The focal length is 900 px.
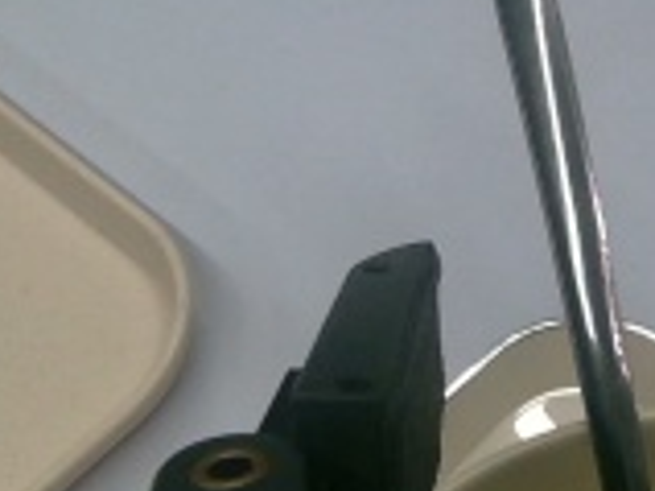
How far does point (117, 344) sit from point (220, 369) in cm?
2.3

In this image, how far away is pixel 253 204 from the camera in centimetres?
23.6

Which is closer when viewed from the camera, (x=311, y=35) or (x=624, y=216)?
(x=624, y=216)

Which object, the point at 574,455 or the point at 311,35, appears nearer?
the point at 574,455

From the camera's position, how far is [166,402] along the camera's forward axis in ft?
0.679

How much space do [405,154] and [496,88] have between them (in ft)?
0.115

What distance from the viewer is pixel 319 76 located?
25.9cm

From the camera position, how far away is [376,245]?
0.737 ft

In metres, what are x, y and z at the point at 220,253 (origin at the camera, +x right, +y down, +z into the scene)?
(-0.025, 0.002, 0.228)

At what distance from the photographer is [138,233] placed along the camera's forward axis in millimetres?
219

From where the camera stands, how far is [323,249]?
225 mm

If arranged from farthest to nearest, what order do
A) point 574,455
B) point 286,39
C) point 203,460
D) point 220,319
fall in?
point 286,39, point 220,319, point 574,455, point 203,460

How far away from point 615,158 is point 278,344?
3.98 inches

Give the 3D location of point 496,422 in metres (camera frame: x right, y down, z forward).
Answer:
(0.037, 0.039, 0.194)

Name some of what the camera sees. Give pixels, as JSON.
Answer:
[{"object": "dish", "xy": [558, 365]}, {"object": "handle", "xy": [578, 257]}]

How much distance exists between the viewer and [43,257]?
0.229 metres

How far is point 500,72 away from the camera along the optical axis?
0.254 meters

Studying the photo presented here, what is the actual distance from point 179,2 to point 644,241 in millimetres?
155
